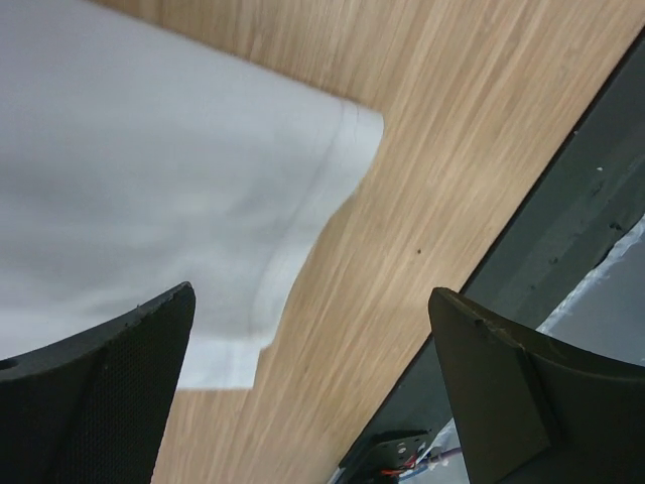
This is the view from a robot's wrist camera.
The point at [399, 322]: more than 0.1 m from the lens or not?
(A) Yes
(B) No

A

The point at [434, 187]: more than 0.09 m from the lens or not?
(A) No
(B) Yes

B

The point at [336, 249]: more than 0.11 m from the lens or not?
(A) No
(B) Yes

B

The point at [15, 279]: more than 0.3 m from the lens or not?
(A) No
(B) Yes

A

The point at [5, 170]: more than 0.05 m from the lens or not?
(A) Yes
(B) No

A

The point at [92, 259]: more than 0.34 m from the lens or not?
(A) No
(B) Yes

A

